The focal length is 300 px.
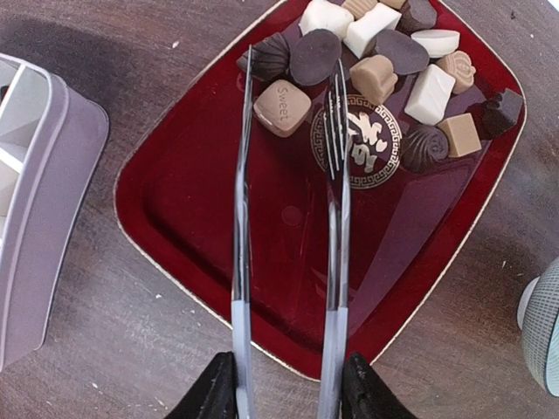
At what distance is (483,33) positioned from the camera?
0.174 metres

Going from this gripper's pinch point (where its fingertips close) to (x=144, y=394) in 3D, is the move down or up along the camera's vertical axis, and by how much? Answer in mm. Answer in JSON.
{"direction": "down", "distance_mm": 67}

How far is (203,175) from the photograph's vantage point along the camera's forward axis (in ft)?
0.507

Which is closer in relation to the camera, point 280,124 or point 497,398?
point 280,124

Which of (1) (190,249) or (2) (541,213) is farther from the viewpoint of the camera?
(2) (541,213)

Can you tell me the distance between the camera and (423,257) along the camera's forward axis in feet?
0.532

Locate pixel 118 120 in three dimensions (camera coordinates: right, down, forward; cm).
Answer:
(-9.9, -5.2, 15.4)

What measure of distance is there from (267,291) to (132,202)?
0.087 metres

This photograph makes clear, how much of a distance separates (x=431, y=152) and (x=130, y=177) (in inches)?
6.32

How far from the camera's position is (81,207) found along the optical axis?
151 millimetres

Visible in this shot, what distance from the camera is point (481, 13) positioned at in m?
0.176

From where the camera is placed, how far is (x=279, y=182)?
0.518ft

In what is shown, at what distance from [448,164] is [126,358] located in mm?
237

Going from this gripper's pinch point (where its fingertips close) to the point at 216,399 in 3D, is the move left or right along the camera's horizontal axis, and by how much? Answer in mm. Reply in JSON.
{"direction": "left", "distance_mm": 20}

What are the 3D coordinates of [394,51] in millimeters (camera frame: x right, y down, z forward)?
(63, -89, 144)

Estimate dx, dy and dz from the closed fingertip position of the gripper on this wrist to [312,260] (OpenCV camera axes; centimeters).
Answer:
(1.4, -2.5, 6.6)

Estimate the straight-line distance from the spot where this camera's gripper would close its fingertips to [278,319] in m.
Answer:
0.064

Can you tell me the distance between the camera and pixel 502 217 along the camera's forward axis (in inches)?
6.71

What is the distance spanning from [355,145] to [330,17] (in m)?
0.077

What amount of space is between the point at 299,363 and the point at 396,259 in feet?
0.262

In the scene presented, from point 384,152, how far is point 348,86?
4.4 centimetres

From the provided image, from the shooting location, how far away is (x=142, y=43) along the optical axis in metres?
0.155

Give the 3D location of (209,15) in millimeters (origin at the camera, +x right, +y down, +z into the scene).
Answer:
(-48, -123, 159)

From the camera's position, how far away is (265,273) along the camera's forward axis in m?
0.156

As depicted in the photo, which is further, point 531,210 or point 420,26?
point 531,210
